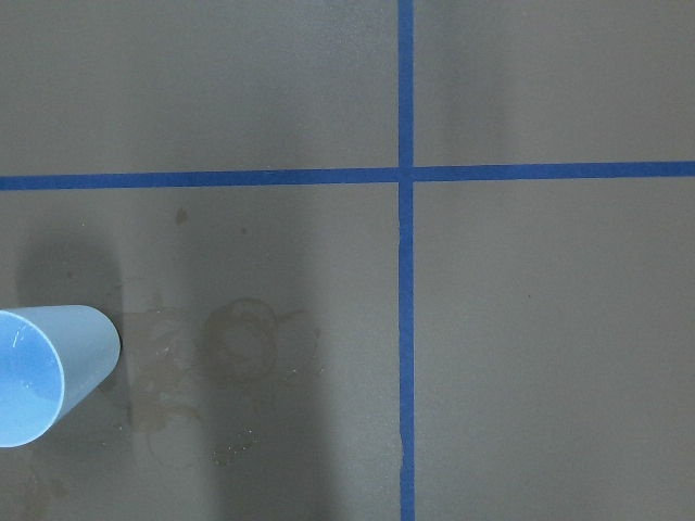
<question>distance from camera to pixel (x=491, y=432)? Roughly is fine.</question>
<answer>Depth: 345 mm.</answer>
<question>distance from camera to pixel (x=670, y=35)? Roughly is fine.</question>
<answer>Depth: 321 mm.</answer>
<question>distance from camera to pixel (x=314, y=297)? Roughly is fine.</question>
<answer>Depth: 344 mm.</answer>
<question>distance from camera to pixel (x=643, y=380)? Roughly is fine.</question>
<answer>Depth: 337 mm.</answer>
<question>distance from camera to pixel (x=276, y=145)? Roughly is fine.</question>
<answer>Depth: 339 mm.</answer>
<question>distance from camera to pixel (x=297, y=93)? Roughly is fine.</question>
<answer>Depth: 336 mm.</answer>
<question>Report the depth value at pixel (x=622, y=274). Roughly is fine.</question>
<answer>I'd estimate 333 mm.</answer>
